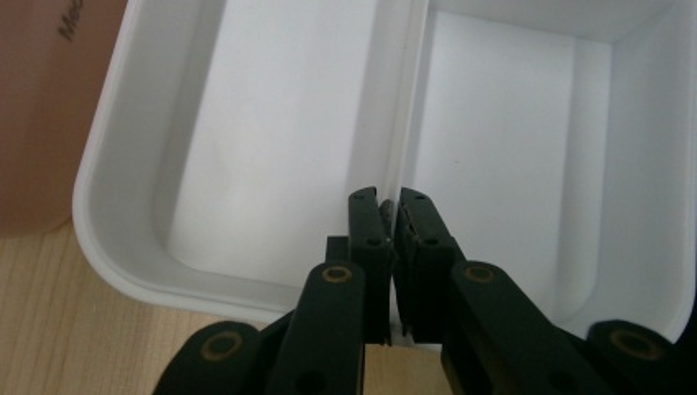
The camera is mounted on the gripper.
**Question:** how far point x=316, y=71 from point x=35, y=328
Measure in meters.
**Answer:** 0.167 meters

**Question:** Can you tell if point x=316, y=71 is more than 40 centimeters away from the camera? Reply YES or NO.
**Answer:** NO

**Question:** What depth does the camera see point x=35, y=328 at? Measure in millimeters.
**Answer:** 151 millimeters

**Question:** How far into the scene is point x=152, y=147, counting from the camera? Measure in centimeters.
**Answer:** 14.8 centimeters

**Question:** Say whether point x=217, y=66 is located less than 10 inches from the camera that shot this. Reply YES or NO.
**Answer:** YES

